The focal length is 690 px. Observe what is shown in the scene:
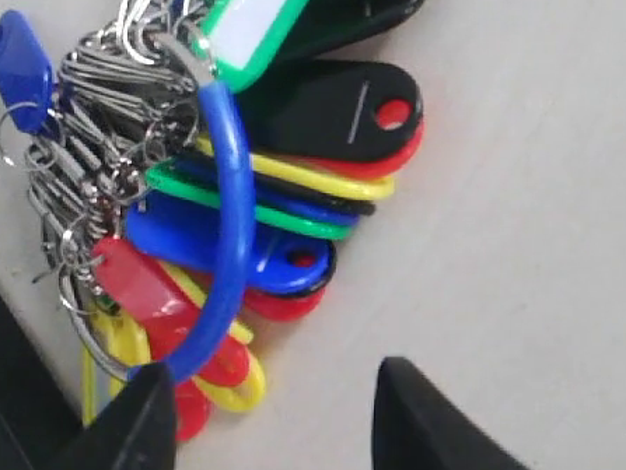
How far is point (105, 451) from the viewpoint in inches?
3.30

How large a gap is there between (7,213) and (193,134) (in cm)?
10.2

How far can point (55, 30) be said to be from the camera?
201 mm

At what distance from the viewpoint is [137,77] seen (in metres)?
0.156

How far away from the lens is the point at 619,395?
140mm

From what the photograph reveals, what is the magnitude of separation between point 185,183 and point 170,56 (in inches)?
1.15

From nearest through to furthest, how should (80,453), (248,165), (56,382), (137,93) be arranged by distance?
1. (80,453)
2. (248,165)
3. (137,93)
4. (56,382)

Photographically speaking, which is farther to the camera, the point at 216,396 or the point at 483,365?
the point at 216,396

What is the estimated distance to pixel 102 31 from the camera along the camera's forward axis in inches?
6.86

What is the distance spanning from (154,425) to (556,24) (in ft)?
0.351

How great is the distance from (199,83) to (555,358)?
0.093 meters

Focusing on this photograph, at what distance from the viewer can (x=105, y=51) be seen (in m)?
0.169

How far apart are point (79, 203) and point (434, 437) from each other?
114 millimetres

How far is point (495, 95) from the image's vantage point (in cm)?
14.6

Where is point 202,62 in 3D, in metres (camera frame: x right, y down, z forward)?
(-0.024, -0.037, 0.147)

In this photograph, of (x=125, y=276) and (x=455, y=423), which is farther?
(x=125, y=276)

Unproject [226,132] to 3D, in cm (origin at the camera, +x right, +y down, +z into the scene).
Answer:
(-1.8, -2.1, 13.8)

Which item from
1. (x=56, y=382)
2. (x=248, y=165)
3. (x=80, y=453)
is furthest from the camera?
(x=56, y=382)

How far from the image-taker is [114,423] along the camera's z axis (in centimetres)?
9.1

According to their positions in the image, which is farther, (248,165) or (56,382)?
(56,382)

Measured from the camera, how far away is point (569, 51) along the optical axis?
139 mm

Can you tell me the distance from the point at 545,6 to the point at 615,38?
0.58 inches

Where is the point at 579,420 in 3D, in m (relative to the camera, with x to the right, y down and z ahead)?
(0.053, 0.037, 0.144)
